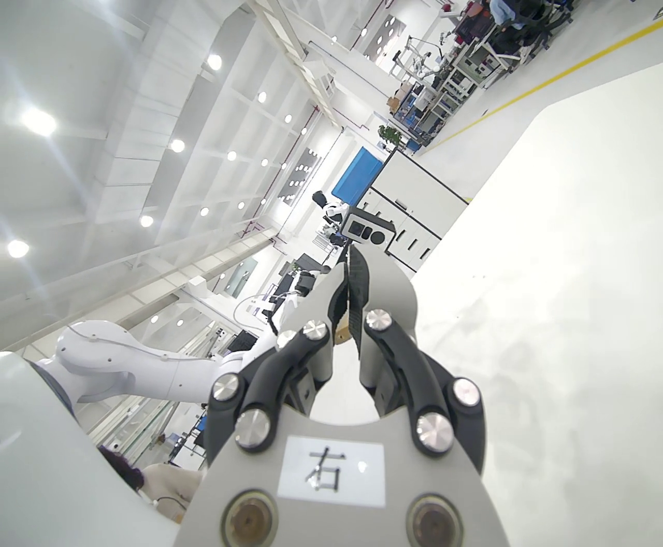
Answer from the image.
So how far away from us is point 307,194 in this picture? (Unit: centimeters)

621.8

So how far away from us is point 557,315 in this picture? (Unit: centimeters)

22.5

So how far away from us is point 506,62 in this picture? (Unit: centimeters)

328.9

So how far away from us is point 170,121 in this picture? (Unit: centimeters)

328.8

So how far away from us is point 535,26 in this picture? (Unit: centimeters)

278.2

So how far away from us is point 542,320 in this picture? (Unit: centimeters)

23.7

